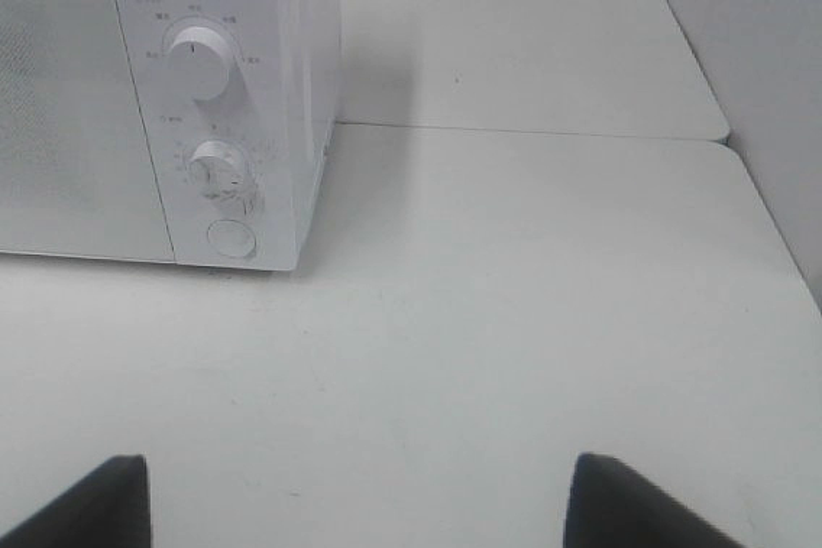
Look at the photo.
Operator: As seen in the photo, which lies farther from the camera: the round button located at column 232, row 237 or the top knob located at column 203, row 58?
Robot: round button
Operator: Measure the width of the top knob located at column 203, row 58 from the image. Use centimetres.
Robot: 3.5
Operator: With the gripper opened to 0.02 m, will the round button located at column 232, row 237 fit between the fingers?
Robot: No
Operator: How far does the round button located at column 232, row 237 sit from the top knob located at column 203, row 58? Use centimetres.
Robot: 14.4
